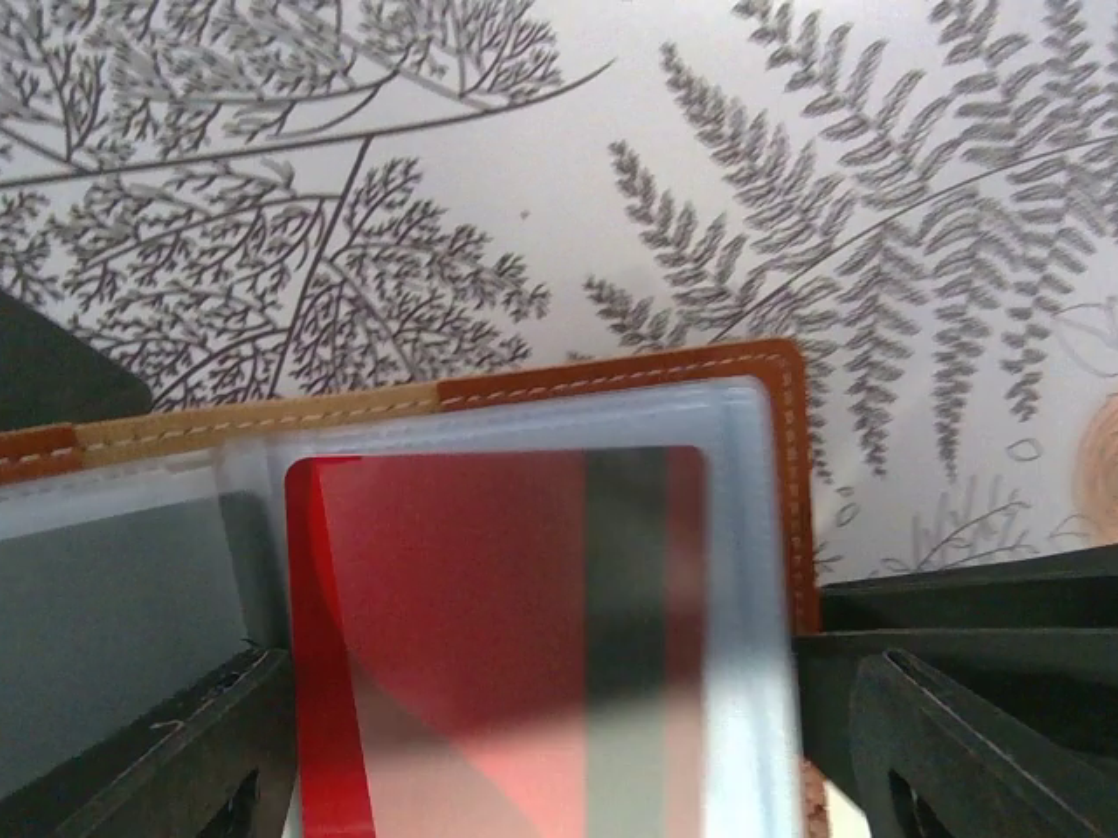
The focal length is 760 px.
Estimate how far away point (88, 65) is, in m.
0.091
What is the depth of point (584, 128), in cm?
11.4
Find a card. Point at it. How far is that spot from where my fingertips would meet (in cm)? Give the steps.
Where the fingertips would meet: at (578, 690), depth ≈ 9.5 cm
Card: at (496, 571), depth ≈ 9.8 cm
Ahead = object depth - fingertip depth = 9.8 - 9.5 = 0.3 cm
Right of the fingertips ≈ -1.1 cm
Down from the fingertips ≈ -1.4 cm
Total distance = √(ahead² + right² + down²) = √(0.3² + (-1.1)² + (-1.4)²) = 1.8 cm
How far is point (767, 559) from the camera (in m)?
0.109
